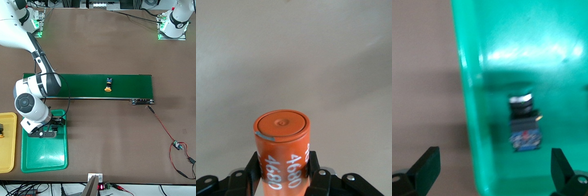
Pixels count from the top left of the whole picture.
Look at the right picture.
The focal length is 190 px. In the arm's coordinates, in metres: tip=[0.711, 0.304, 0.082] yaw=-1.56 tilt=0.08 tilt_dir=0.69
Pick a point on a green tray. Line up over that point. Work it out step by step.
Green tray: pixel (548, 24)
Where the gripper would land: (504, 126)
Offset right in the image ≈ 0.057 m
Offset up in the image ≈ 0.128 m
Image right, in the arm's axes = (cos(yaw), sin(yaw)) = (cos(-1.56), sin(-1.56)) = (0.011, -1.000)
Image up, in the arm's axes = (-sin(yaw), cos(yaw)) = (1.000, 0.011)
Move = offset right × image right + offset up × image up = 0.057 × (0.011, -1.000) + 0.128 × (1.000, 0.011) = (0.129, -0.056) m
Goal = tip + move = (0.711, 0.304) + (0.129, -0.056) = (0.840, 0.248) m
Distance to move = √(0.129² + (-0.056)²) = 0.141 m
Lined up before moving (within 0.02 m)? 0.141 ≥ 0.02, so no
